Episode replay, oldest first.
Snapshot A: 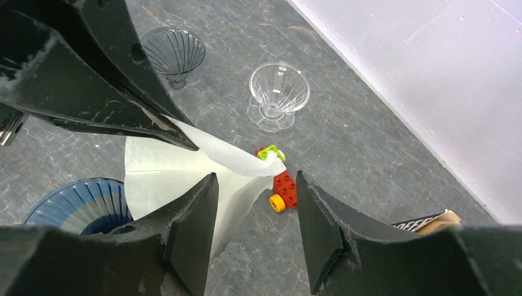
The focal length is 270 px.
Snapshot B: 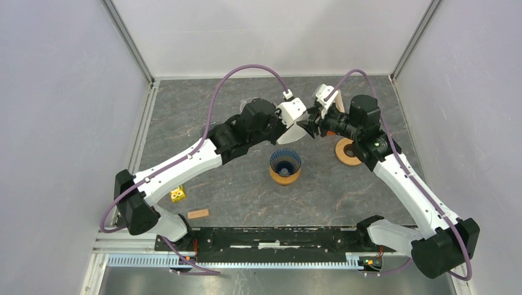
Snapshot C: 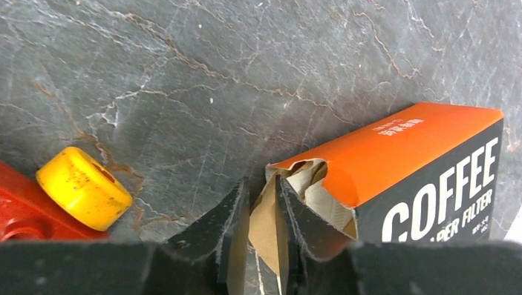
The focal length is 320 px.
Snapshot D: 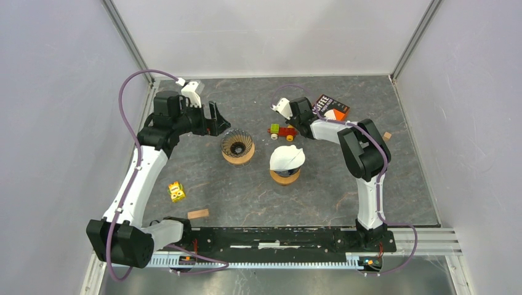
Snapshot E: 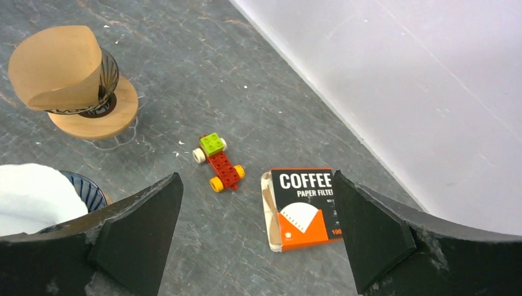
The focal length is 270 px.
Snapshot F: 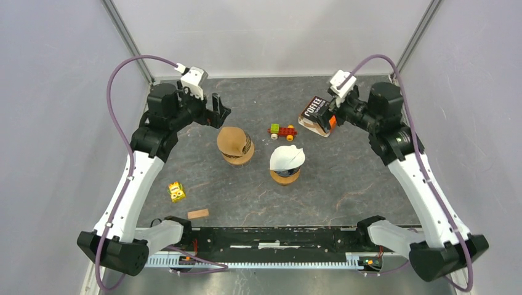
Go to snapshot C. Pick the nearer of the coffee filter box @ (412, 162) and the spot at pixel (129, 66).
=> spot at pixel (129, 66)
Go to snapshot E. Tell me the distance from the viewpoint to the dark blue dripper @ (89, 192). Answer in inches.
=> 9.7
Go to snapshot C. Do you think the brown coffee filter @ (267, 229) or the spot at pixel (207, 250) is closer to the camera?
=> spot at pixel (207, 250)
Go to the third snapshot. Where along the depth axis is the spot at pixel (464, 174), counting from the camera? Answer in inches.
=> 6.2
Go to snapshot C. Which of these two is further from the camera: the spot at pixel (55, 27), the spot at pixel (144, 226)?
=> spot at pixel (144, 226)
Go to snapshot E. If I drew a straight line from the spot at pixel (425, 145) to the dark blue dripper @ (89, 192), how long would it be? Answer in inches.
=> 23.7
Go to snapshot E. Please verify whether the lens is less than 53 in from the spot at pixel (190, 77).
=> yes
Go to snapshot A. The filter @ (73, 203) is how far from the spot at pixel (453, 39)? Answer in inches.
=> 23.1
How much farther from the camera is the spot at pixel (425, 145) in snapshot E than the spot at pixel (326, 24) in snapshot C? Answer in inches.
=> 15.9
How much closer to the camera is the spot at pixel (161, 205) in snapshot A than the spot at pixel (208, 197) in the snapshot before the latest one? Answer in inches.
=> 12.0
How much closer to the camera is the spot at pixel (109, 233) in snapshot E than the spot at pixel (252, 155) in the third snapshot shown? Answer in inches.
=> 3.0
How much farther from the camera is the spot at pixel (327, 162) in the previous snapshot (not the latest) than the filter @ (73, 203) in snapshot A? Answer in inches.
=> 14.5
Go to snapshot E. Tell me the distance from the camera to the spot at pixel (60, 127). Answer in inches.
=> 14.4
